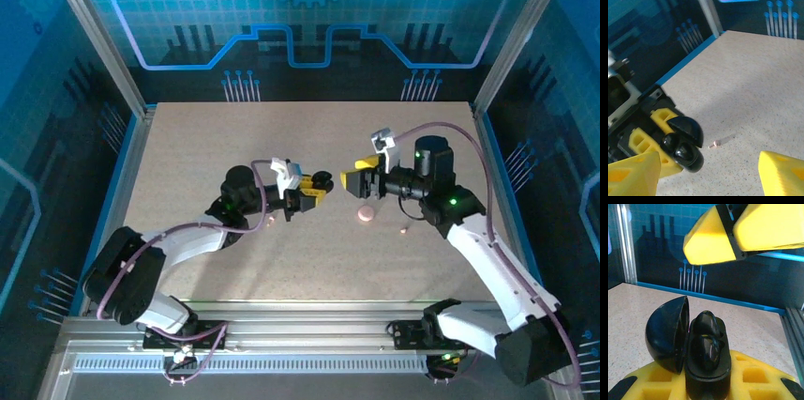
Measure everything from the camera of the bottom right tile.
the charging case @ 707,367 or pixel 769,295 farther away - Pixel 769,295
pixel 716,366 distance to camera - 0.063 m
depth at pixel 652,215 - 0.636 m
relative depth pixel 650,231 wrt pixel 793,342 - 0.168 m
